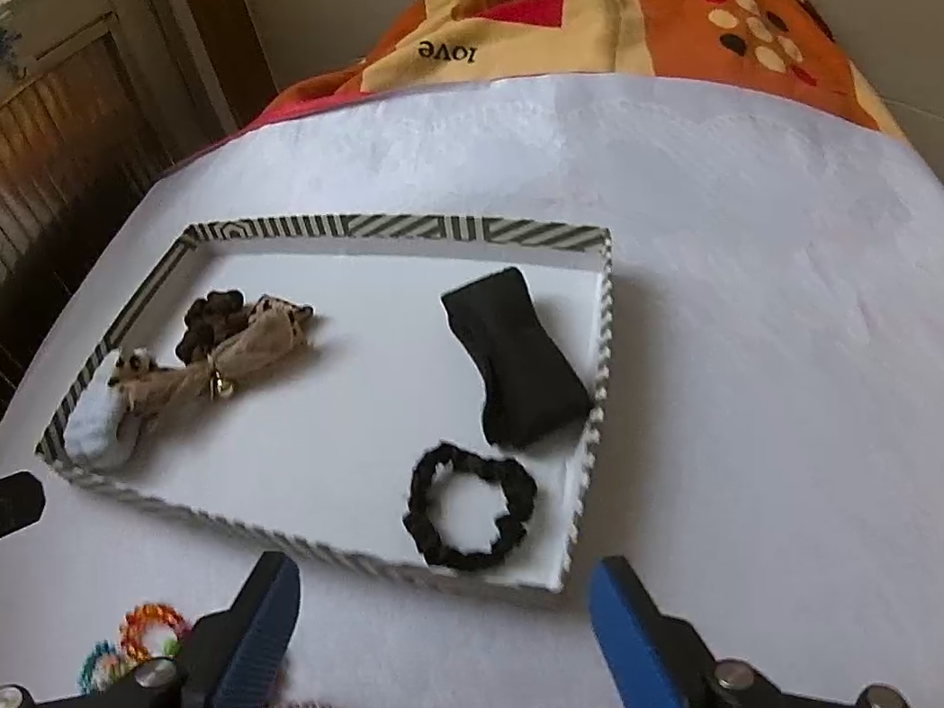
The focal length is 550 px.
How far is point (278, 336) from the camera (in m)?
0.322
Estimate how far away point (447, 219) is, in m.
0.346
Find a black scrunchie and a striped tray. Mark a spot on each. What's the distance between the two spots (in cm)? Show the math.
Black scrunchie: at (516, 486), depth ~ 25.1 cm
Striped tray: at (331, 433), depth ~ 30.3 cm
Offset across the image ~ 9.8 cm
Depth offset = 30.3 - 25.1 = 5.2 cm
Distance = sqrt(offset across the image**2 + depth offset**2) = sqrt(9.8**2 + 5.2**2) = 11.1 cm
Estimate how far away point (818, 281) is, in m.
0.313
